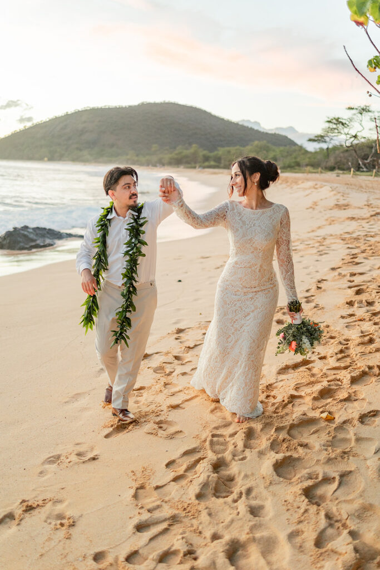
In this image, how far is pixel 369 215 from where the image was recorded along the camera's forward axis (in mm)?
12625

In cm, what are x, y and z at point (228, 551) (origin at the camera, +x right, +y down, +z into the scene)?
(19, 130, 232)

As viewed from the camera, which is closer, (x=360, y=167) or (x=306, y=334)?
(x=306, y=334)

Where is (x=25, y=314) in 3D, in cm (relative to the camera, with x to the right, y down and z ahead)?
(-210, 38, 608)

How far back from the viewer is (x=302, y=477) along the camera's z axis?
278cm

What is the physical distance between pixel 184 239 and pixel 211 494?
9.83 metres

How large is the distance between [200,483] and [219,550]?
1.59ft

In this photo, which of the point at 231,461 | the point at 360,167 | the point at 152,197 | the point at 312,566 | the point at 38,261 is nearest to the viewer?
the point at 312,566

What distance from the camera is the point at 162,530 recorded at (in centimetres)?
246

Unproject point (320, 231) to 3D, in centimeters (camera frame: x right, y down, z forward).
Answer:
(302, -123, 1100)

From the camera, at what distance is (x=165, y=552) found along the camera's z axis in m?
2.33

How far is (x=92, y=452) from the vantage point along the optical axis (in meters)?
3.19

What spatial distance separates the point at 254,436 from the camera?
10.5ft

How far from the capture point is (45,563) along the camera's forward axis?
232 centimetres

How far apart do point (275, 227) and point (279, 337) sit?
2.86 feet

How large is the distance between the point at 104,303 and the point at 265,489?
1659mm

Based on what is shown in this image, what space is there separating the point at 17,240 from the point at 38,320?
629 cm

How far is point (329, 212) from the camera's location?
46.6ft

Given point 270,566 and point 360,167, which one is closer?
point 270,566

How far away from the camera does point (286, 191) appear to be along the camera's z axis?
2483 centimetres

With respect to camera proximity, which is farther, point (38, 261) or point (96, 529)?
point (38, 261)

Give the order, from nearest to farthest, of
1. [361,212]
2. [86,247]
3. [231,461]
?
[231,461]
[86,247]
[361,212]

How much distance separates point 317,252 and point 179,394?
5365 mm
